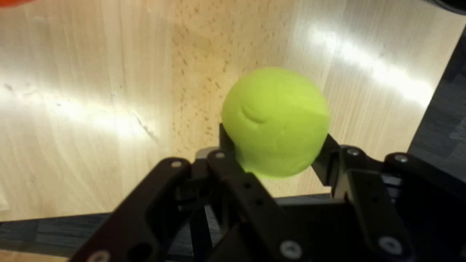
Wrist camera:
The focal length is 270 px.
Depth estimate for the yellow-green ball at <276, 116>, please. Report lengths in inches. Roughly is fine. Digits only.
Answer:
5
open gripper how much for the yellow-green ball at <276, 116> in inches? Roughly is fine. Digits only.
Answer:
2
